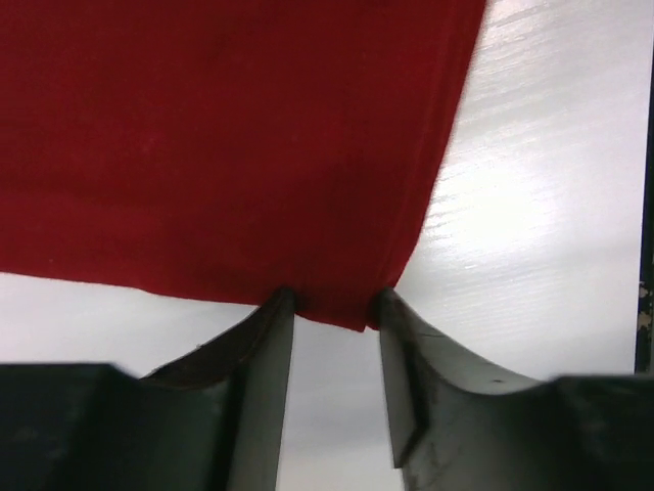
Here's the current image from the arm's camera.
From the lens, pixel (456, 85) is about 11.6 centimetres away.
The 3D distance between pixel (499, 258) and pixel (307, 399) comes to 10.4 centimetres.
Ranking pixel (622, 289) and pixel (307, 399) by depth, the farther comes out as pixel (307, 399).
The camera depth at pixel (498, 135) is 12.4 centimetres.
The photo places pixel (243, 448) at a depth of 7.2 centimetres.
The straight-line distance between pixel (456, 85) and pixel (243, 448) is 10.8 centimetres.
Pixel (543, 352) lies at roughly 16.3 centimetres from the camera.
